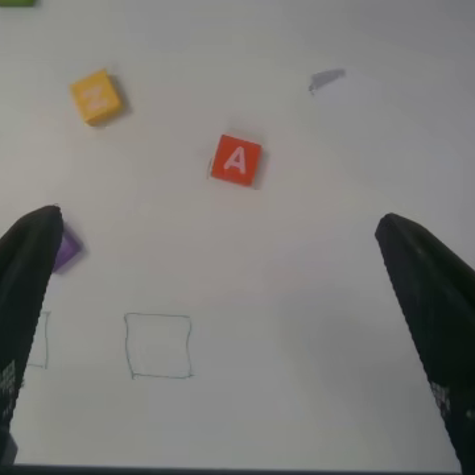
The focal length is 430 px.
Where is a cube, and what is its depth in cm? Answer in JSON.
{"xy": [239, 152], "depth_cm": 30.4}
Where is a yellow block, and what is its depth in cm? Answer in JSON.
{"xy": [99, 104], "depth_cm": 31.0}
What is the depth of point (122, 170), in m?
0.33
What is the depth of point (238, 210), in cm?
32.0
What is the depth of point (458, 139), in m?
0.31
